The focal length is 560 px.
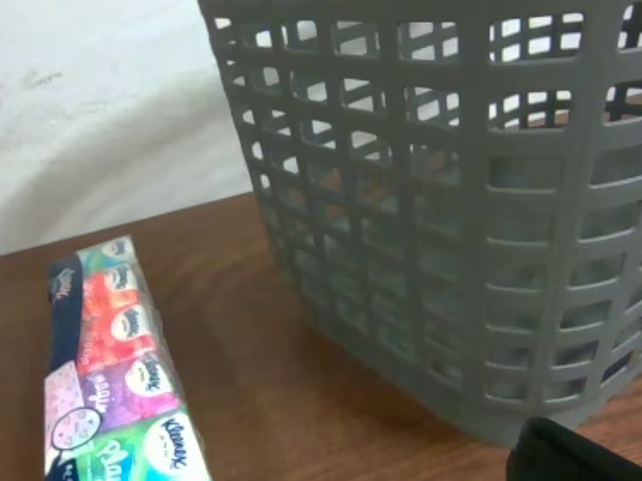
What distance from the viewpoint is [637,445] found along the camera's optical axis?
304 mm

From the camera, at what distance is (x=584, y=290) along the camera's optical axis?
9.05 inches

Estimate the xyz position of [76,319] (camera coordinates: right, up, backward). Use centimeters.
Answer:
(-15.9, -5.1, -34.1)

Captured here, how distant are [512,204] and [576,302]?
0.053m

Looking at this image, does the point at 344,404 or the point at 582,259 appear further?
the point at 344,404

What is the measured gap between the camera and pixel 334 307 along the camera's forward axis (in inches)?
13.94

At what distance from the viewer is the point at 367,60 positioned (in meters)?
0.218

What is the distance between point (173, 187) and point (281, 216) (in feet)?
0.998

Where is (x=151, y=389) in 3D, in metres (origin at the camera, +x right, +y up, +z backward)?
(-0.089, -0.078, -0.280)

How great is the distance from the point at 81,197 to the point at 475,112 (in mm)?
488

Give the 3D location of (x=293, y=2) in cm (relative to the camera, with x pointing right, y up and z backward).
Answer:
(-1.2, 9.7, -23.0)

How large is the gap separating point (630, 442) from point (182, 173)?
46.5cm

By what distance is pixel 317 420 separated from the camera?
1.082 feet

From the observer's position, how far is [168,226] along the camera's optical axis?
581 mm

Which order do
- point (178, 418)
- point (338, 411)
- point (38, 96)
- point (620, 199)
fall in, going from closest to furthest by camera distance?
1. point (620, 199)
2. point (178, 418)
3. point (338, 411)
4. point (38, 96)

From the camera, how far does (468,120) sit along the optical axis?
0.197 meters

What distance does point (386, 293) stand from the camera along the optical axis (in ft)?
0.956

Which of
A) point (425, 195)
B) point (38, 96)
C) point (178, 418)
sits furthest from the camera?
point (38, 96)

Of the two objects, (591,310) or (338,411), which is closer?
(591,310)

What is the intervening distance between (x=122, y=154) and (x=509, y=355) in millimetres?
447

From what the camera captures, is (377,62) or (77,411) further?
(77,411)

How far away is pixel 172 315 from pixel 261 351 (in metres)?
0.092

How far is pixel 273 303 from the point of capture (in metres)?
0.438
